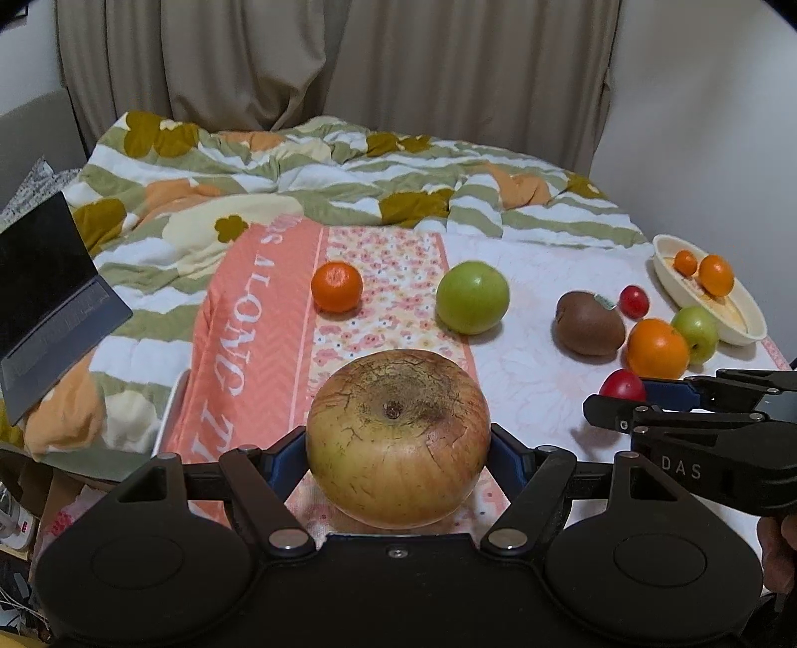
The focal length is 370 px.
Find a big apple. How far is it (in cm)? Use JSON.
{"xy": [398, 437], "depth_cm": 11.2}
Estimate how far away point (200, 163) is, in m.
0.737
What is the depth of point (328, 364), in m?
0.234
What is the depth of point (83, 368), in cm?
40.8
